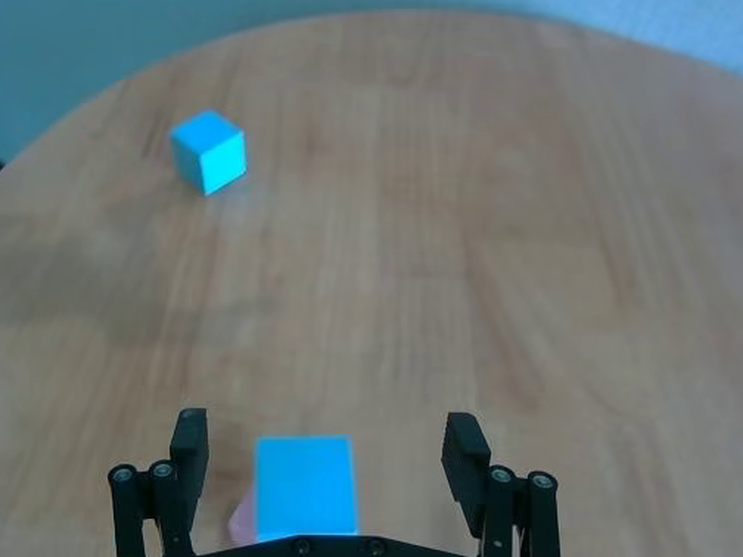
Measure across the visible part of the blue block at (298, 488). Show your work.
Real size ≈ 3.2 cm
Opposite edges: (253, 489), (354, 487)
Size in the image = √((354 − 253)² + (489 − 487)²) = 101 px
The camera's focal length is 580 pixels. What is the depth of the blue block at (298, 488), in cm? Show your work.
Depth = focal length × real size / size in the image = 580 × 3.2 / 101 = 18.4 cm
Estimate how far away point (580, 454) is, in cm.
24.6
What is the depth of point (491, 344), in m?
0.28
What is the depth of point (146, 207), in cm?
33.7
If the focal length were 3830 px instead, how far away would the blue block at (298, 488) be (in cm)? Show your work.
Depth = focal length × real size / size in the image = 3830 × 3.2 / 101 = 121.3 cm
